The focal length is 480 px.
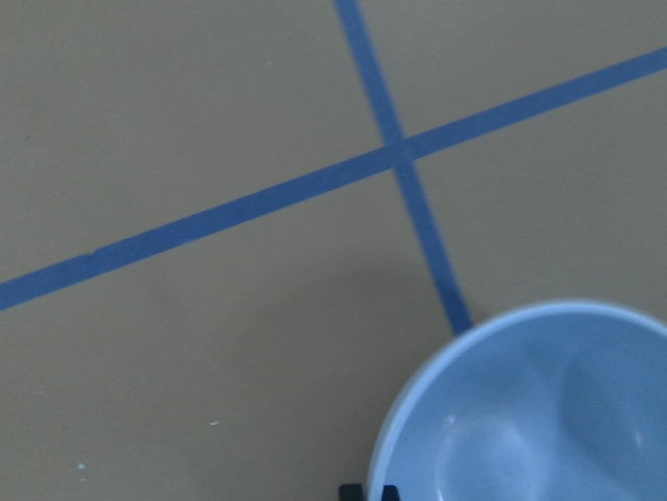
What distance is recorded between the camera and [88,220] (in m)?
0.196

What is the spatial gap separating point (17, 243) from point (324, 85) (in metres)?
0.143

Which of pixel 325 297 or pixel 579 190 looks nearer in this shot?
pixel 325 297

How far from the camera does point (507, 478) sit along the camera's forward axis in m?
0.204

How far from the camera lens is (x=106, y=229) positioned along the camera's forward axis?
19.7cm

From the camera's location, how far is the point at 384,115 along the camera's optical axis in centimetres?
22.1

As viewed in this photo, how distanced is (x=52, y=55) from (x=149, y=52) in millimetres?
38

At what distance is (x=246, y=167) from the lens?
206mm

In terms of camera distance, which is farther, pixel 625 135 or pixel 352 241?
pixel 625 135

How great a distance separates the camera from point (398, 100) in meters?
0.221

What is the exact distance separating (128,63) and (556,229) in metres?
0.204

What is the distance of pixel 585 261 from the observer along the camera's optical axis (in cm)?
23.0

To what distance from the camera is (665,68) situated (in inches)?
9.50

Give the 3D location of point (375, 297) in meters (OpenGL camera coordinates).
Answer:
(0.019, -0.020, -0.213)

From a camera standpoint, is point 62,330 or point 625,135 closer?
point 62,330

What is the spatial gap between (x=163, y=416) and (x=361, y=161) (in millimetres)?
137

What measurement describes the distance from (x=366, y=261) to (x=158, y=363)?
9.7cm

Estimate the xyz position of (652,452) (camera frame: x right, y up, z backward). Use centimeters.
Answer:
(12.4, -7.8, -18.7)

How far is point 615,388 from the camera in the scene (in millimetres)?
192

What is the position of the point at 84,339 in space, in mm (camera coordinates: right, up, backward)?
(-100, -35, -194)

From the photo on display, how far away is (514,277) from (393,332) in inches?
2.49
